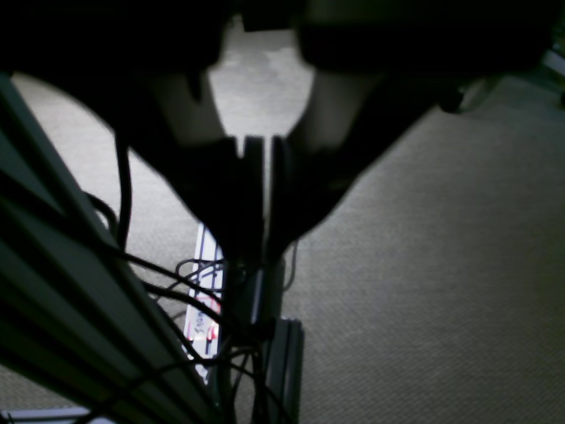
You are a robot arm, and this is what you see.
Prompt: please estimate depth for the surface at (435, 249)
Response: 28.2 inches.

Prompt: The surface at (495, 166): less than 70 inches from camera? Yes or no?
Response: Yes.

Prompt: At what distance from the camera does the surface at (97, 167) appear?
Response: 32.2 inches.

